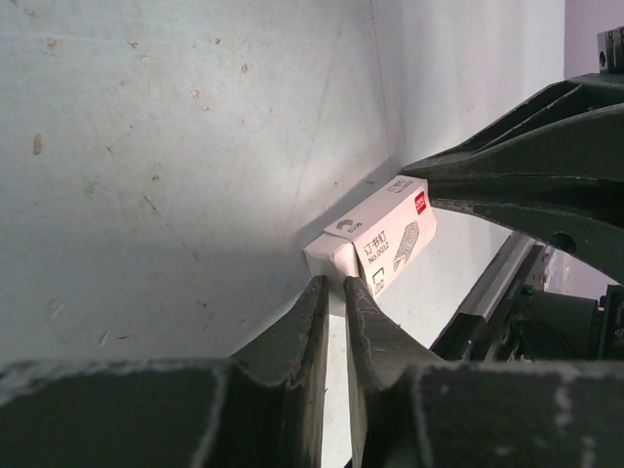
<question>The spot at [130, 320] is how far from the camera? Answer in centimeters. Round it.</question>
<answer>10 centimeters</answer>
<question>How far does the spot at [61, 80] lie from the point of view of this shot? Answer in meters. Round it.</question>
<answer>0.09 meters</answer>
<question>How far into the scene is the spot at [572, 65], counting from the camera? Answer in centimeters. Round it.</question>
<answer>50 centimeters</answer>
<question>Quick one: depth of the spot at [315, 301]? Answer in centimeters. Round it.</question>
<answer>11 centimeters</answer>
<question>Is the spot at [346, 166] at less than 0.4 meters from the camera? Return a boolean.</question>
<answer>True</answer>
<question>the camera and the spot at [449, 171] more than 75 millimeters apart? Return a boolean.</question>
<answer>True</answer>
